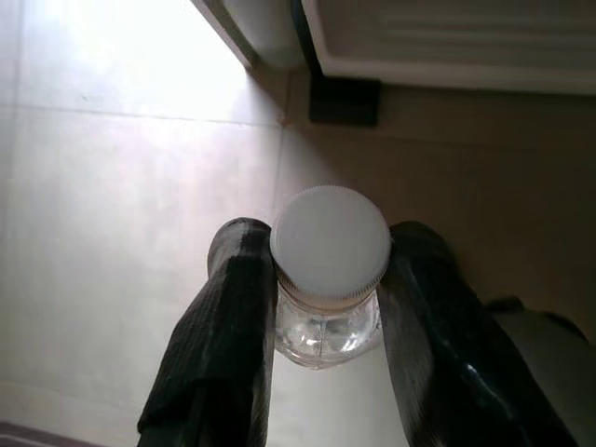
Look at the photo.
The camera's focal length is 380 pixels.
[request] Am I right that the point at (170, 177) is closer to the camera than the white-capped bottle at (328, 271), or not? Yes or no?
[reply] No.
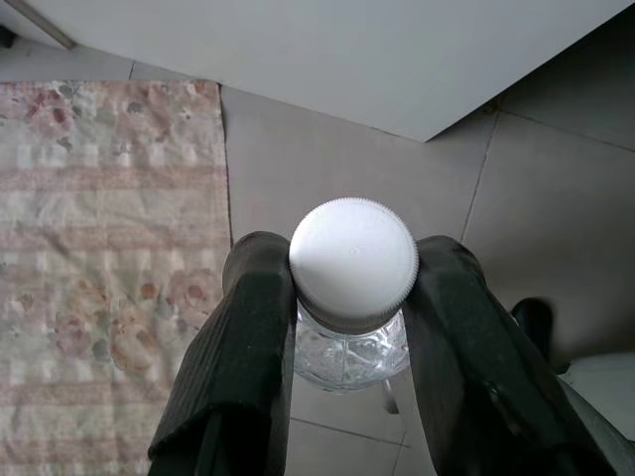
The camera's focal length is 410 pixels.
[request] Am I right that the point at (71, 204) is closer to the camera than the bottle at (351, 268), or not? Yes or no?
[reply] No.
